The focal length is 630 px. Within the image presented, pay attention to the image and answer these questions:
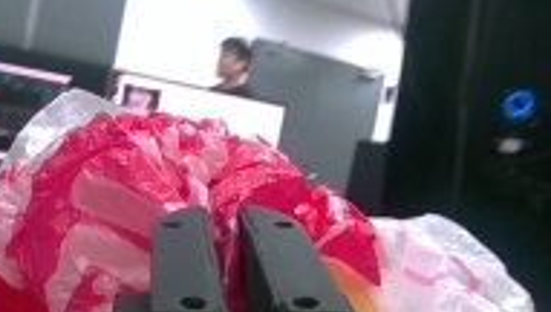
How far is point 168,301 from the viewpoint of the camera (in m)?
0.08

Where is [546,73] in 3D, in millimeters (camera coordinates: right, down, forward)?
(644, -192, 1701)

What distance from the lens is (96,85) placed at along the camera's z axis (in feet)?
6.13

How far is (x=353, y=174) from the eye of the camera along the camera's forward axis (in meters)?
2.51

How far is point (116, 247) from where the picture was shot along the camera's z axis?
0.12 metres

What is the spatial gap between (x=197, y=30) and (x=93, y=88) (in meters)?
2.97

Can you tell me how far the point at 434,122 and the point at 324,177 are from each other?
3.81 meters

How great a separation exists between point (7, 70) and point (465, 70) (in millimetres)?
1238

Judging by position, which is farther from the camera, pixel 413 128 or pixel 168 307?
pixel 413 128

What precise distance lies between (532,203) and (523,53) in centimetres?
37.9

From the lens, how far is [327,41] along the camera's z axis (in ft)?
17.71

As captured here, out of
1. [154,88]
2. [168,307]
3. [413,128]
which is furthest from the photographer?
[154,88]

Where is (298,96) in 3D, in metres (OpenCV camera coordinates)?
(0.162, -0.474, 5.350)

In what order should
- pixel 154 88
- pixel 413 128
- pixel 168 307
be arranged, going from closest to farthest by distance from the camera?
pixel 168 307
pixel 413 128
pixel 154 88

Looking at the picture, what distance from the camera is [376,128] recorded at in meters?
5.71

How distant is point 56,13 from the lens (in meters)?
2.15

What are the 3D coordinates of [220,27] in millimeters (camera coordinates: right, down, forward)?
(-431, -959, 4842)

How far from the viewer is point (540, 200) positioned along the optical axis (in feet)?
5.36

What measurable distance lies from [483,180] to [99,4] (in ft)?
4.58

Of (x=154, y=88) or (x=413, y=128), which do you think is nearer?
(x=413, y=128)

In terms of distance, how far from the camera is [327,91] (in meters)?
5.48

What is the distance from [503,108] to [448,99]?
5.51 inches
